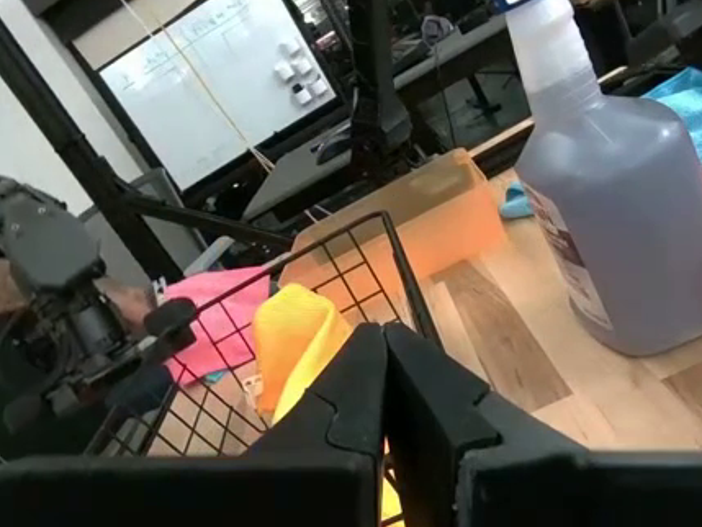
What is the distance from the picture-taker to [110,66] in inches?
134.28

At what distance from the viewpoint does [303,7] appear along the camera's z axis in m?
3.379

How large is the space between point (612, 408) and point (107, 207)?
2.219 ft

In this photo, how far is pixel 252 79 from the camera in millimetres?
3500

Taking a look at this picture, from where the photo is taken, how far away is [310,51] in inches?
136.58

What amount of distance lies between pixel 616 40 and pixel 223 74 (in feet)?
7.616

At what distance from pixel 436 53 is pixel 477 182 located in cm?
70.3

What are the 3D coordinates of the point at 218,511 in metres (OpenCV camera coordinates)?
(-0.009, 0.016, 0.035)

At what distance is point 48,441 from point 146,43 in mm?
2467

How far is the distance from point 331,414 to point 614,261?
0.280 meters

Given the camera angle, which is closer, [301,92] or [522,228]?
[522,228]

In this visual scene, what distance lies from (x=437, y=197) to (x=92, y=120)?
3.414 metres

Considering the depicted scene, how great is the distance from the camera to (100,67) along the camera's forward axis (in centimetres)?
344.0

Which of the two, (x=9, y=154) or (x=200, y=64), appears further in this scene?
(x=200, y=64)

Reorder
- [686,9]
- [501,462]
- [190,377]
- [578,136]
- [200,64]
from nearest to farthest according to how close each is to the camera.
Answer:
[501,462], [578,136], [686,9], [190,377], [200,64]

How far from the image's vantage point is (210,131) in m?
3.550

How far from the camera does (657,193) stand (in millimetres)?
287

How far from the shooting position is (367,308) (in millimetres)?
583

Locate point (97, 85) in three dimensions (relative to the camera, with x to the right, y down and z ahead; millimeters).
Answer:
(-1695, -1185, 3469)

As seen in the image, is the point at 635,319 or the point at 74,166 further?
the point at 74,166

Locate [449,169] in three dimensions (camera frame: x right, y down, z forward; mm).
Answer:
(125, -120, 681)

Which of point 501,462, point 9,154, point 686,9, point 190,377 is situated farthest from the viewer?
point 9,154

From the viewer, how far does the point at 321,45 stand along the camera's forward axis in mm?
3455
